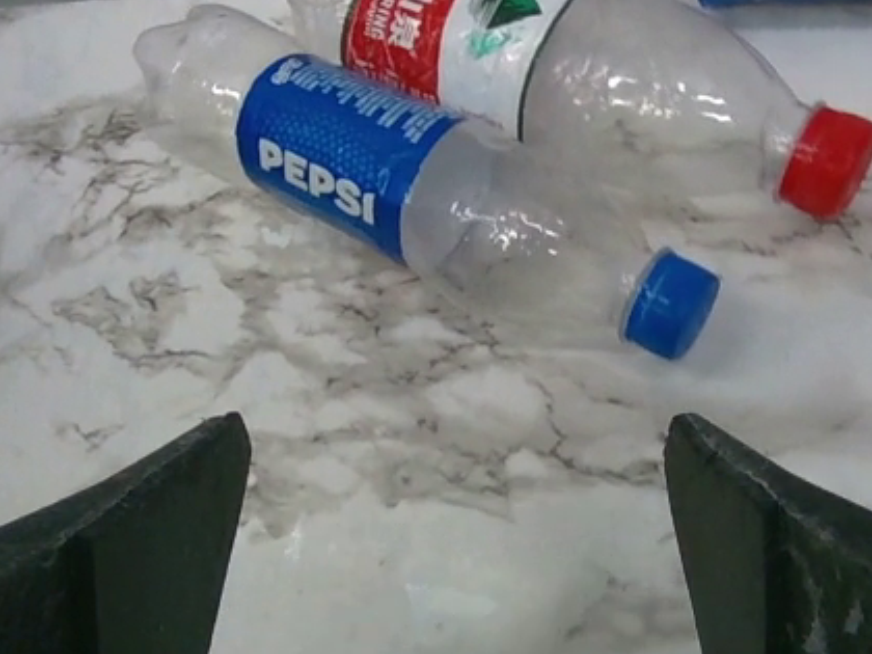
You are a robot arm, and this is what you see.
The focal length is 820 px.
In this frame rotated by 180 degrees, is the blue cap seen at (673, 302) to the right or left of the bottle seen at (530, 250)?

left

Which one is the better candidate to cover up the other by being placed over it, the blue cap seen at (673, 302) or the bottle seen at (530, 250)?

the bottle

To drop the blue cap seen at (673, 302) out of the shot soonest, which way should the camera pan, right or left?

left

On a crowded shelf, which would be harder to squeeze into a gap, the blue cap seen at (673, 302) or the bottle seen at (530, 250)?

the bottle

